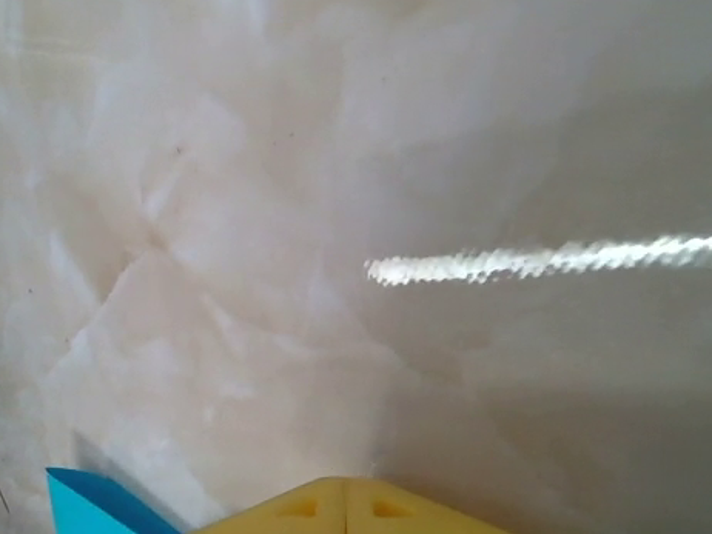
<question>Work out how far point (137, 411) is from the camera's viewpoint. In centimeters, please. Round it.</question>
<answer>Approximately 14cm.</answer>
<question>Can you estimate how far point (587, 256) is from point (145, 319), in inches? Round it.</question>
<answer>Approximately 4in.</answer>
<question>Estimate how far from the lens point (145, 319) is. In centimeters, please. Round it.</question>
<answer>Approximately 13cm.</answer>
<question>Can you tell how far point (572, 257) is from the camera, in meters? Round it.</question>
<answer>Approximately 0.07m.</answer>
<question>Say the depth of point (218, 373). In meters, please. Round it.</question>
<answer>Approximately 0.12m.</answer>
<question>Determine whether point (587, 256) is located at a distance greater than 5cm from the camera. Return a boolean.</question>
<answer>True</answer>
